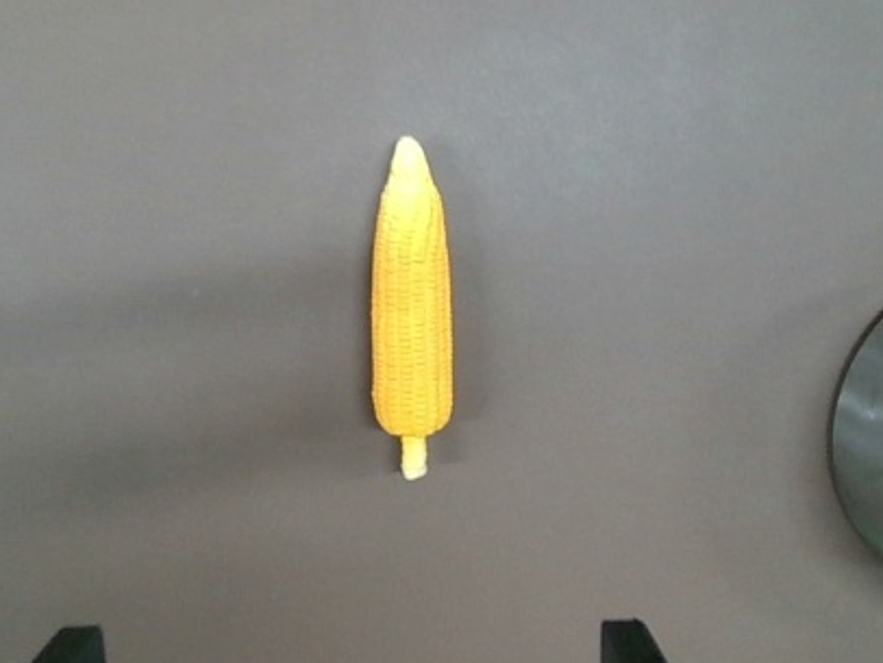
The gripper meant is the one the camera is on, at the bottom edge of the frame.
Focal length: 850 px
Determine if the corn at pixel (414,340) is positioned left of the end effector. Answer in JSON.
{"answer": false}

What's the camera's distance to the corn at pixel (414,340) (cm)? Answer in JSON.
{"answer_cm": 50.2}

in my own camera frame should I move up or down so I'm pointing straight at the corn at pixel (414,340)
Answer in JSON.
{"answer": "up"}

